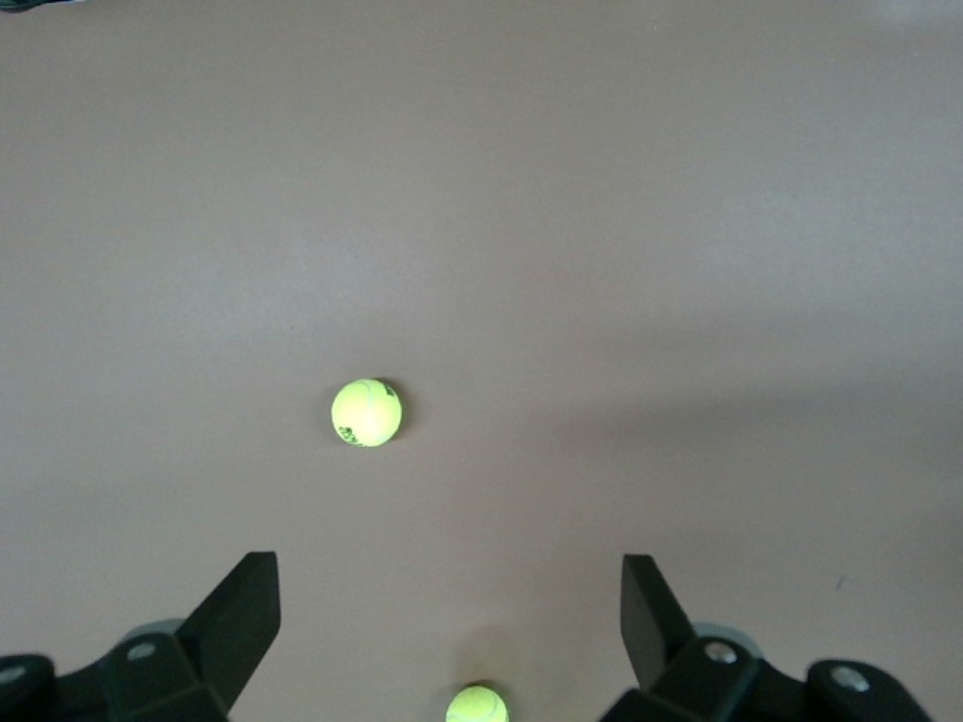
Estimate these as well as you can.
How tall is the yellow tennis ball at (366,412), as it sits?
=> 4.4 centimetres
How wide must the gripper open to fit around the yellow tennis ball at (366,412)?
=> 6.8 centimetres
